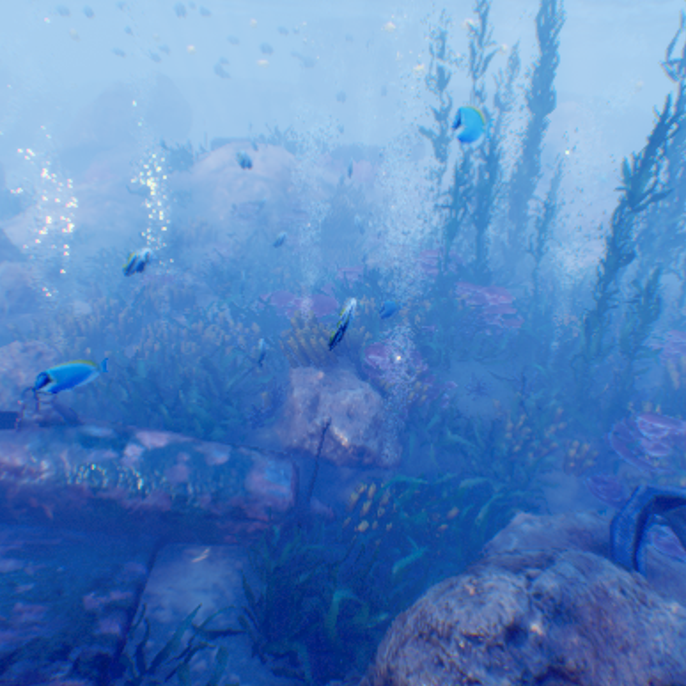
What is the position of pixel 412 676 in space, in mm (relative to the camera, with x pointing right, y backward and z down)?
(599, -4900, 2850)

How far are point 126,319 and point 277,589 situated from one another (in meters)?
8.74

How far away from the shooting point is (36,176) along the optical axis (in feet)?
110

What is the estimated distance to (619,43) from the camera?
214ft

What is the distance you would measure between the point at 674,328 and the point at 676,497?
8.76 m

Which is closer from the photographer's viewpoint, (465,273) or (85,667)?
(85,667)

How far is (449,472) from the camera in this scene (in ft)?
33.7

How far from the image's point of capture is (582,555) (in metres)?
5.53

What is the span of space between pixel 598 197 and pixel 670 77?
1684 cm

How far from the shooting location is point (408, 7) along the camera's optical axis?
4905 centimetres

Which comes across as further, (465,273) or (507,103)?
(507,103)

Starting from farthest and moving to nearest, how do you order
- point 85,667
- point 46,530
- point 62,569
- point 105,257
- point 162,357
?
point 105,257 > point 162,357 > point 46,530 > point 62,569 > point 85,667

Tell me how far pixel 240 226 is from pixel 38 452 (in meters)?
14.4

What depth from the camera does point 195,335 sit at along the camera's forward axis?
13.4 m

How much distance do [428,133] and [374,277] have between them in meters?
4.48

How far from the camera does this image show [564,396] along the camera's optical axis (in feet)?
39.6

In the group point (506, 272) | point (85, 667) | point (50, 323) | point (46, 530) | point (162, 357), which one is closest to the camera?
point (85, 667)

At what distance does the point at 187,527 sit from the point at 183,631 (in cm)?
174

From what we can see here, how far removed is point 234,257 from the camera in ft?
63.8

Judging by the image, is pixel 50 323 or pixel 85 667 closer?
pixel 85 667

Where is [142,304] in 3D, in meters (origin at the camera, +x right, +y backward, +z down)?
(-5.39, -15.42, -1.07)

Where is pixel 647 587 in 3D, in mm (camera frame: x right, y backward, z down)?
(2883, -5333, 2303)

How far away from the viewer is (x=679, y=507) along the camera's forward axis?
661 cm
